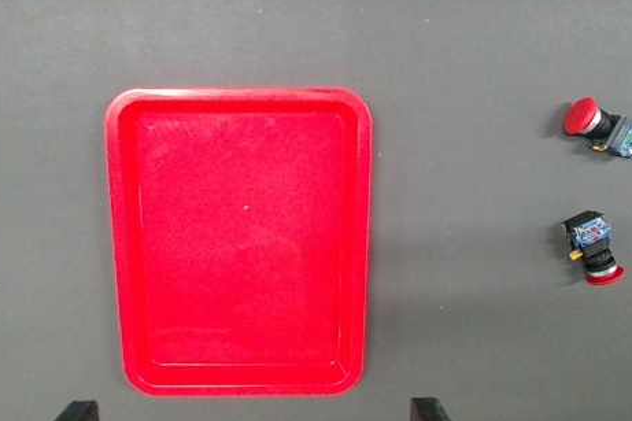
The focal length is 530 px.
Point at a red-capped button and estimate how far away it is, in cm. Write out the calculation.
Location: (583, 110)
Endpoints: (569, 134), (591, 98)
Size in pixels = sqrt((591 - 569)**2 + (134 - 98)**2) = 42 px
Real size ~ 4.0 cm
Depth = focal length * real size / size in pixels = 530 * 4.0 / 42 = 50.5 cm
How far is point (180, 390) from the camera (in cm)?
60.4
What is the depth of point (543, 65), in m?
0.544
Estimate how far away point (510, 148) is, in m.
0.564
